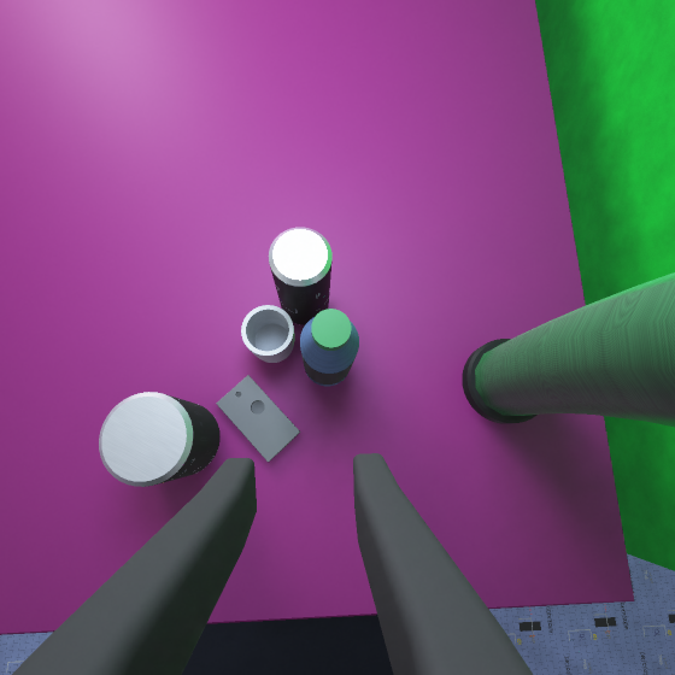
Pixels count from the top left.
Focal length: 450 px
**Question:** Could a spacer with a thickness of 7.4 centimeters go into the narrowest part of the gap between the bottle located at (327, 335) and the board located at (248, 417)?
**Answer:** Nope.

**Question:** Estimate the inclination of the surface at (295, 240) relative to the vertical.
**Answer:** 90 deg.

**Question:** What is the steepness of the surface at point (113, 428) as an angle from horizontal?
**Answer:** 0 deg.

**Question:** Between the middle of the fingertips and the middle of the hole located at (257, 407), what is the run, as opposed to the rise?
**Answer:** 7.5 centimeters.

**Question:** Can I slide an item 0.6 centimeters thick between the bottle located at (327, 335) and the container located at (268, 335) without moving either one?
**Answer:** Yep.

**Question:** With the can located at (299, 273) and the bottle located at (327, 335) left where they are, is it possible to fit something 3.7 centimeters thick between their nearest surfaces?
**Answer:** Nope.

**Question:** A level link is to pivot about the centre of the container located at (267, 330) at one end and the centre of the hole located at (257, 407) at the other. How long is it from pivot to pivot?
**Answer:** 7.2 centimeters.

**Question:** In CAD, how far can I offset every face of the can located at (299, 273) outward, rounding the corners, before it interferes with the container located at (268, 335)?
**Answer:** 0.5 centimeters.

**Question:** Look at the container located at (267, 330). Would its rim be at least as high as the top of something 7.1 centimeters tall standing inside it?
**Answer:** Nope.

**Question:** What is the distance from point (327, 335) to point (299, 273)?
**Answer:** 6.5 centimeters.

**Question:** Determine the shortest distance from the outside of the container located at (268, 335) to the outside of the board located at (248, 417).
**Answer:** 2.0 centimeters.

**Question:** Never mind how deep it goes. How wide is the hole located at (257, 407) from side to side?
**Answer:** 1.4 centimeters.

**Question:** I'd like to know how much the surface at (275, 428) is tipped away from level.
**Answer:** 0 deg.

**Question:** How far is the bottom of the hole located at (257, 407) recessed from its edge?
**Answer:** 0.5 centimeters.

